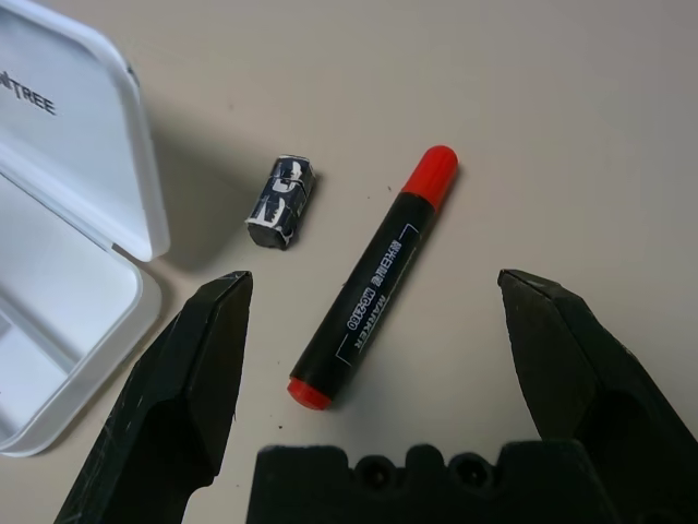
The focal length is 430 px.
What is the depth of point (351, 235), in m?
0.19
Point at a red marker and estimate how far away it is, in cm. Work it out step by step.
Position in the image: (371, 277)
Opposite edges: (357, 265), (397, 289)
Apparent size = √((397 - 357)² + (289 - 265)²) = 47 px
Physical size ≈ 1.9 cm
Distance = focal length × physical size / apparent size = 430 × 1.9 / 47 = 17.4 cm
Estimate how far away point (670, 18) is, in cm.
22.7
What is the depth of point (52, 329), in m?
0.19
